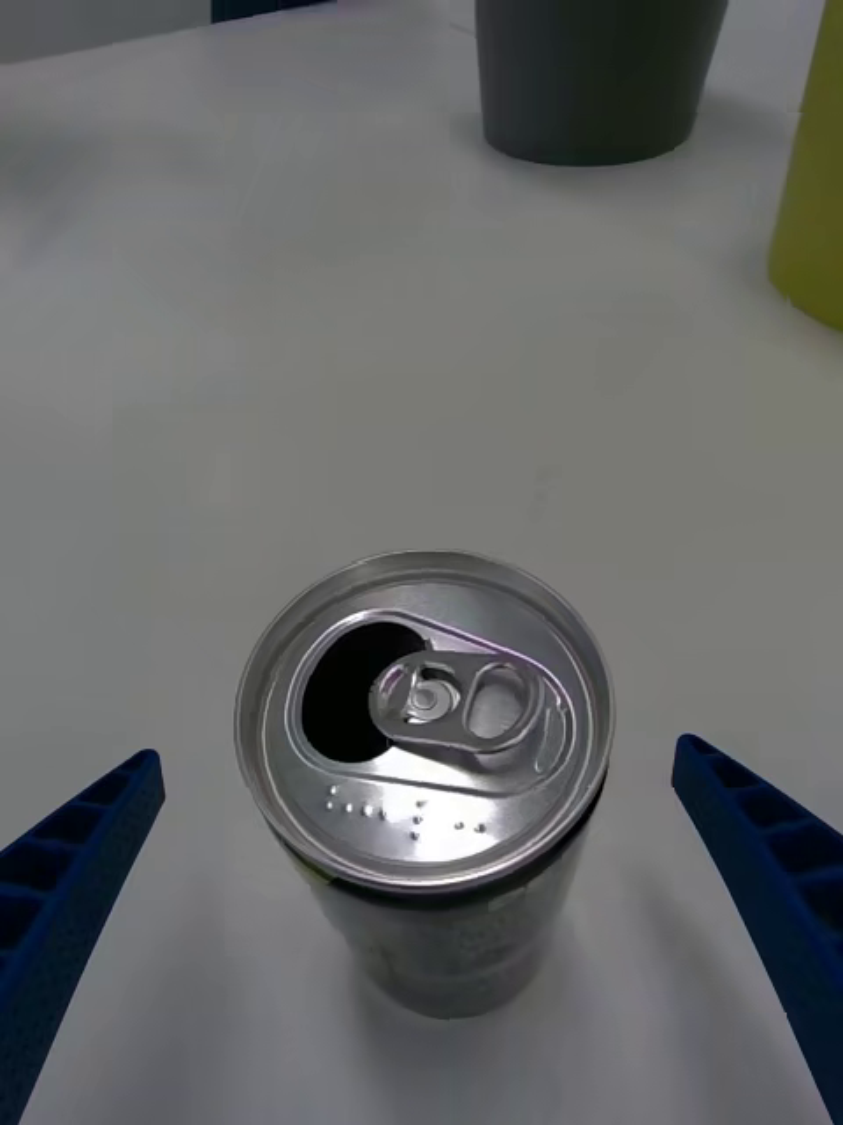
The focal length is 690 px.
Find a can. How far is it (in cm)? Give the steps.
Pixel: (439, 767)
Opposite edges: (236, 712), (585, 830)
Span in the image = √((585 - 236)² + (830 - 712)²) = 368 px
Real span ≈ 4.9 cm
Distance from the camera = focal length × real span / span in the image = 690 × 4.9 / 368 = 9.2 cm
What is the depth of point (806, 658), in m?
0.212
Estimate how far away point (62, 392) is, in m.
0.326
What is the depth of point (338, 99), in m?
0.616
